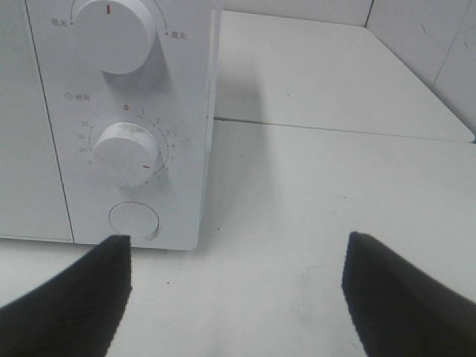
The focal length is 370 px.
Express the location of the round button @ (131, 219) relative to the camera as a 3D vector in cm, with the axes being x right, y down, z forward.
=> (-7.7, 4.0, 26.8)
